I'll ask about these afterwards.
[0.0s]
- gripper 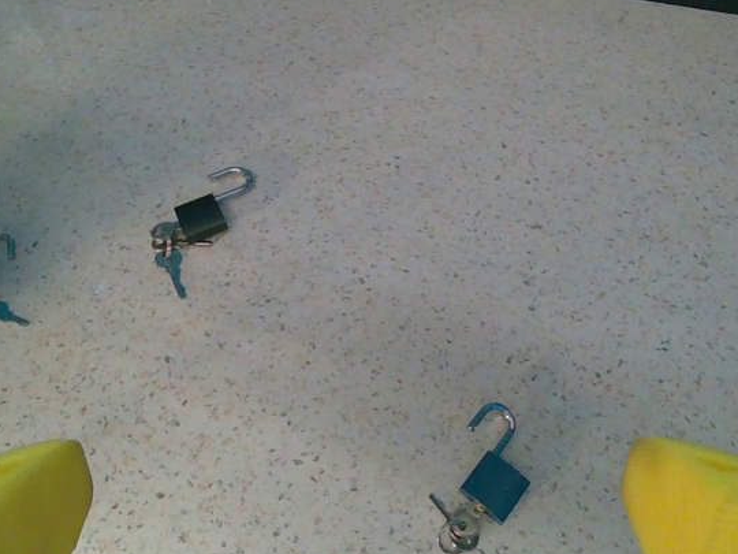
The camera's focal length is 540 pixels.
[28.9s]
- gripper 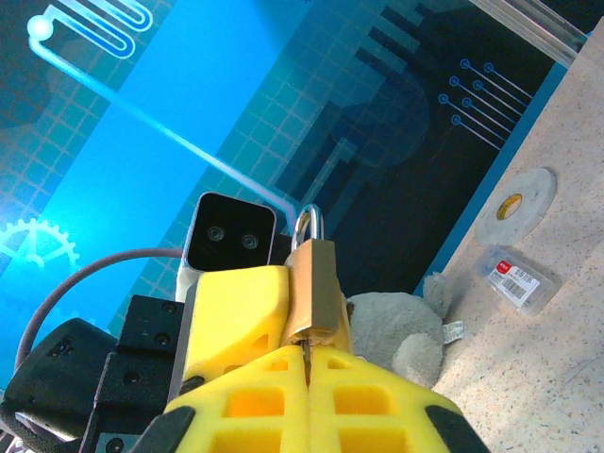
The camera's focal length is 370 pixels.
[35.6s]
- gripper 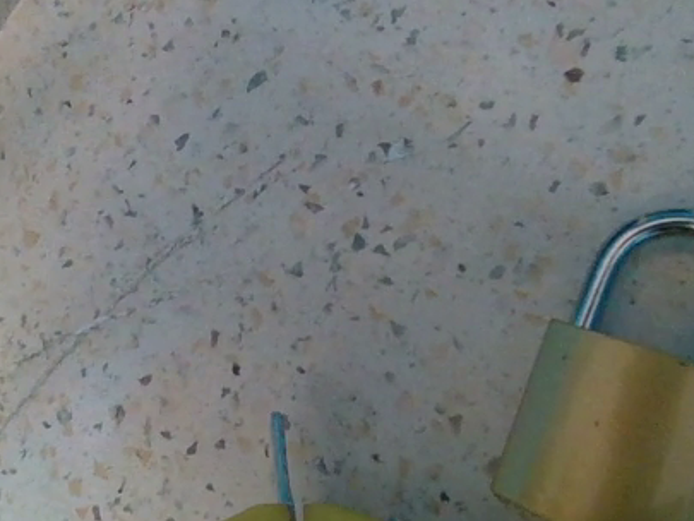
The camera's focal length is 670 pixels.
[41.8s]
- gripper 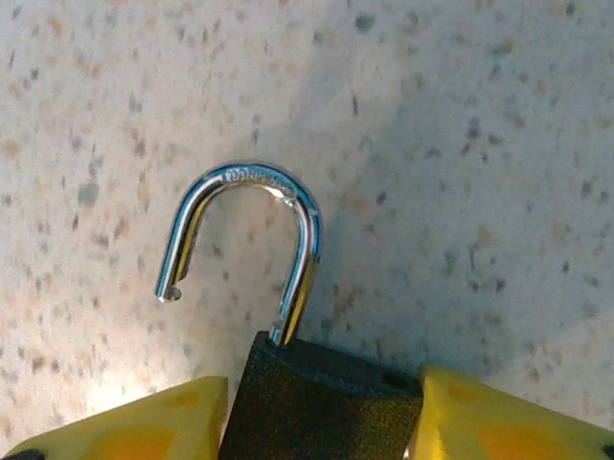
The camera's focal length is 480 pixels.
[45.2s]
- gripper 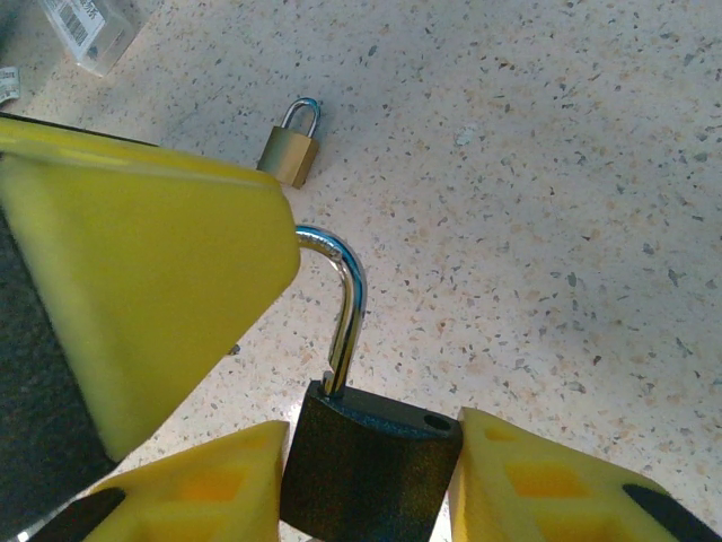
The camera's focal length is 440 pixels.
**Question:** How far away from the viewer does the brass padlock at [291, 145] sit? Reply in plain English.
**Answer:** Maybe 20.6 centimeters.

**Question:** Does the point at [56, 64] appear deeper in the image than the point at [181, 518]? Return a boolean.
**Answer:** true

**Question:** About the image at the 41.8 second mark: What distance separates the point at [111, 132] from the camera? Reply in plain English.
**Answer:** It's 9.4 centimeters away.

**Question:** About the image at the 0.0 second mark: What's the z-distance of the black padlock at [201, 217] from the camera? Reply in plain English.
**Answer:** Roughly 34.5 centimeters from the viewpoint.

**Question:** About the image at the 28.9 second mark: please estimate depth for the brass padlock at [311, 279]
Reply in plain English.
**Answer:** Maybe 9.1 centimeters.

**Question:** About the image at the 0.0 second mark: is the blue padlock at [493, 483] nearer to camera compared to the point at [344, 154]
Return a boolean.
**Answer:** true

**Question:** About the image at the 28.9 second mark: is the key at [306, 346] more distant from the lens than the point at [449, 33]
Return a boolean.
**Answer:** false

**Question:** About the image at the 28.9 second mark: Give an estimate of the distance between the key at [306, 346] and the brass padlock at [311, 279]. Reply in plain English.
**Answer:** Roughly 1.6 centimeters in a straight line.

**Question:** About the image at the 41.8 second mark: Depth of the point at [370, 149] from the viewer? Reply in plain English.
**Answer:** Roughly 8.9 centimeters.

